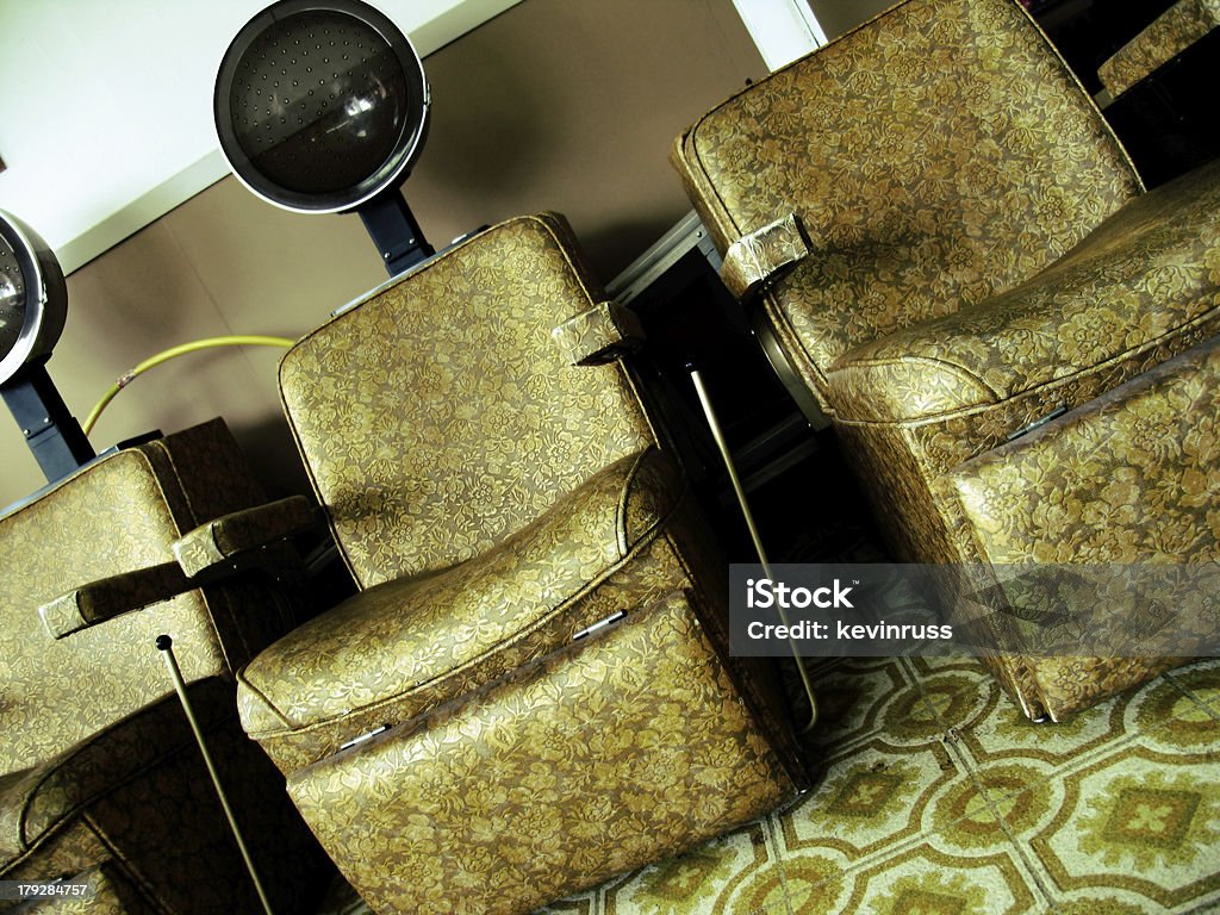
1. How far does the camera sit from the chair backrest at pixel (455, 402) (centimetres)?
188.9
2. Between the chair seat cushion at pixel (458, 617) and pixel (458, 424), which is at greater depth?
pixel (458, 424)
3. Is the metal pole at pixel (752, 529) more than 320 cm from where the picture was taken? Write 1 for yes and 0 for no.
0
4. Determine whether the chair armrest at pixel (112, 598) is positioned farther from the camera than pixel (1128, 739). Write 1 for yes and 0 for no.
1
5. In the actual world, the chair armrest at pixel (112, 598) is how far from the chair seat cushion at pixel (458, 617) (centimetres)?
53.4
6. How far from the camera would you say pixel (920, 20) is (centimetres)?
177.6
